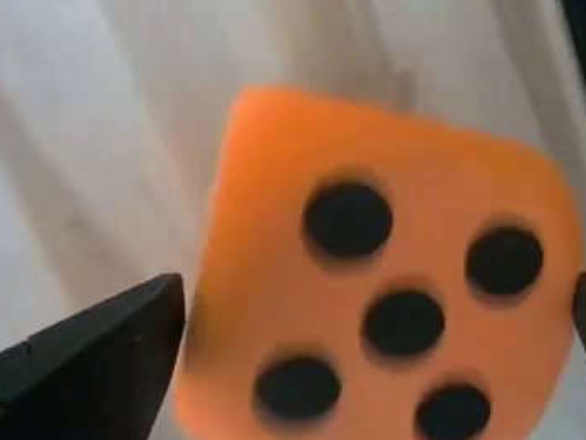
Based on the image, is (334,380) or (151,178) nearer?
(334,380)

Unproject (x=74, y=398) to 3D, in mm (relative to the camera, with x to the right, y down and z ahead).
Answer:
(-28, 23, 73)

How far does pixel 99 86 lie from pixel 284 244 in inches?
3.69

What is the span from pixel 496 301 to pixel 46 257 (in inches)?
5.19

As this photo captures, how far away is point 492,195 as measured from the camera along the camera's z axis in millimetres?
101

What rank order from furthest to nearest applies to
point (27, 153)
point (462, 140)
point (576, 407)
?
1. point (576, 407)
2. point (27, 153)
3. point (462, 140)

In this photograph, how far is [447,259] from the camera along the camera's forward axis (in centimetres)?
10.2

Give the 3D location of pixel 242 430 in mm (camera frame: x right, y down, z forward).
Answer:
(-9, 40, 106)

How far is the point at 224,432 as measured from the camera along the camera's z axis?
10.6 centimetres

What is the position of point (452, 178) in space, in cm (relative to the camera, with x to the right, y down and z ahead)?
(3.0, -0.8, 10.0)

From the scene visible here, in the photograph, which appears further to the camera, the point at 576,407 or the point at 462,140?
the point at 576,407

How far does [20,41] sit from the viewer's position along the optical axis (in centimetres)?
15.8

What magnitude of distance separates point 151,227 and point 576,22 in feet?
0.520

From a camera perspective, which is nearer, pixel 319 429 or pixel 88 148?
pixel 319 429

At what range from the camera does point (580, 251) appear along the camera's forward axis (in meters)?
0.106

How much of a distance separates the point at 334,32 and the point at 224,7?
0.114 feet

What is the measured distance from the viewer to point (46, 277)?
17.2cm

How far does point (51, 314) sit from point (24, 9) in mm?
91

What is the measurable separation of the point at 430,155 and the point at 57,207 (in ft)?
0.388

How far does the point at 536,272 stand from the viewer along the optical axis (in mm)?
104

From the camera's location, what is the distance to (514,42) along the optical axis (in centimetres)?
17.7

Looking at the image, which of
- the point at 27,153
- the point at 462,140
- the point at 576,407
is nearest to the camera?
the point at 462,140

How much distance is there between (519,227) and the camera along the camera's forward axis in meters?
0.102
